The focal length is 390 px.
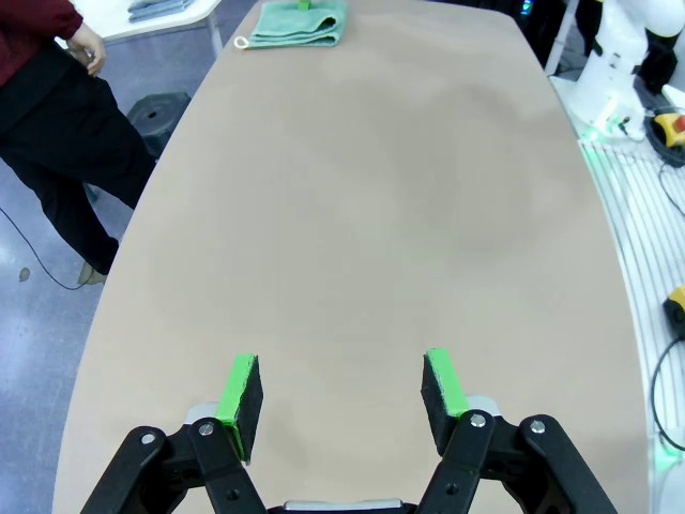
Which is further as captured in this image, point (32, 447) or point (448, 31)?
point (32, 447)

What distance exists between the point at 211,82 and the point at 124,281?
36.9cm

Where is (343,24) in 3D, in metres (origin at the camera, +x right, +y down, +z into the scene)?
(0.004, -0.452, 0.636)

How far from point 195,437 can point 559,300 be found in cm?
38.3

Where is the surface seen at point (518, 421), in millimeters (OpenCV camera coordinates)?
(160, 141, 306)

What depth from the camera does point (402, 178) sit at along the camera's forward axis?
448 millimetres

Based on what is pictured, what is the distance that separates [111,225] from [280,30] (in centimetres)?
131.9

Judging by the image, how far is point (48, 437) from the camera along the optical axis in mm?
1058

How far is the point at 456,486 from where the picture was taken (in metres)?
0.074

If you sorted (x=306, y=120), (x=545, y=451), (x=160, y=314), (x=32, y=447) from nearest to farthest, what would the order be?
1. (x=545, y=451)
2. (x=160, y=314)
3. (x=306, y=120)
4. (x=32, y=447)

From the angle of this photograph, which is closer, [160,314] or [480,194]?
[160,314]

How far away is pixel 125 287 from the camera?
0.381 meters

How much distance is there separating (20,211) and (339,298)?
2.184 metres

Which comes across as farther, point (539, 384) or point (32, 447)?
point (32, 447)

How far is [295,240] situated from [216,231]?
9.1 centimetres

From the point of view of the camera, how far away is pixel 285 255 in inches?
15.62

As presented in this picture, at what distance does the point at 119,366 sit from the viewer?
336 millimetres

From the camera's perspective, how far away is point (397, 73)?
564 mm

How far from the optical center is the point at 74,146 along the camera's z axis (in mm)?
722

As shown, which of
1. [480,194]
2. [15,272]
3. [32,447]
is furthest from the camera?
[15,272]

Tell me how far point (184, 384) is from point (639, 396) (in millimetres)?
459

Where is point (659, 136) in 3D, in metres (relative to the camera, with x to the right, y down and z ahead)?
(0.791, -0.317, 0.692)

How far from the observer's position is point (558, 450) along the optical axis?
81 mm
